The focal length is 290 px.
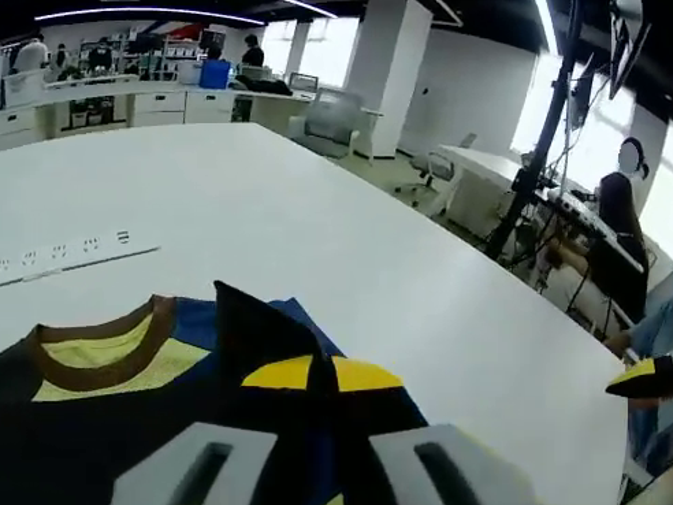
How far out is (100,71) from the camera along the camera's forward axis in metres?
2.958

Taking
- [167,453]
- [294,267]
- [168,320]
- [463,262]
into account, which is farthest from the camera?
[463,262]

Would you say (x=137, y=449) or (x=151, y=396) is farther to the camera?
(x=151, y=396)

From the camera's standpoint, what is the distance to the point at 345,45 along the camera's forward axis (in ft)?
13.890

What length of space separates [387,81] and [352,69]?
719mm

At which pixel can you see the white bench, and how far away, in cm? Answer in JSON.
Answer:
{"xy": [278, 230], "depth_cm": 35.8}

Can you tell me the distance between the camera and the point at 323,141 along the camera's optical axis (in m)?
2.423

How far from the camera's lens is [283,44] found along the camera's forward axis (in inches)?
197.21

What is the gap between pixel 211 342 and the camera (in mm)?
195

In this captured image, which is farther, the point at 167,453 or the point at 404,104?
the point at 404,104

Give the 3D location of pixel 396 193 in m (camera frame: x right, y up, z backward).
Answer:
(0.633, 0.615, -2.967)

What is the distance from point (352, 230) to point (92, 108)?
4.697 metres

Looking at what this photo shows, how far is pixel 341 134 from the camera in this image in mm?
2392

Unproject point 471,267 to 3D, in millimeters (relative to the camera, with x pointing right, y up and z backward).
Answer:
(202, -24, -400)

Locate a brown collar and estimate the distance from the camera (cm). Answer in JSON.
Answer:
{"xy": [93, 351], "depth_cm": 14.6}

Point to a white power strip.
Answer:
[52, 263]

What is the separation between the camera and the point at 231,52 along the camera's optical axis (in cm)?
493.1

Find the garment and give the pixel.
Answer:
(100,422)

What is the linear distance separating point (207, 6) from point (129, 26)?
5.782 ft

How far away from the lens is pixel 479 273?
394mm

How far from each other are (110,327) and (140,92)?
81.31 inches
